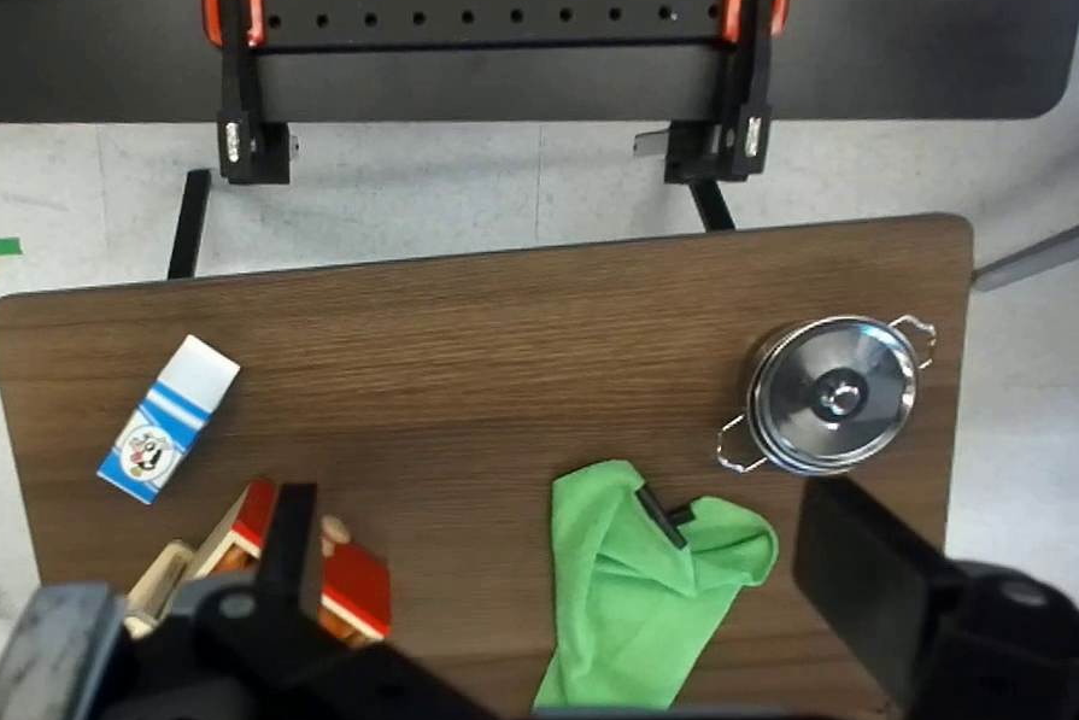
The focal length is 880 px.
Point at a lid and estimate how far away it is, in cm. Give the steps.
Location: (833, 384)
Edge pixels: (750, 405), (916, 384)
Apparent size = sqrt((916 - 750)**2 + (405 - 384)**2) = 167 px
Actual size ~ 10.2 cm
Depth = focal length * actual size / apparent size = 880 * 10.2 / 167 = 53.7 cm
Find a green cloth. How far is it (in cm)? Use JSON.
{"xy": [646, 592], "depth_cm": 60.7}
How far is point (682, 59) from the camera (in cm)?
49.1
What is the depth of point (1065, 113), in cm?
119.6
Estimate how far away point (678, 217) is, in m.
1.238
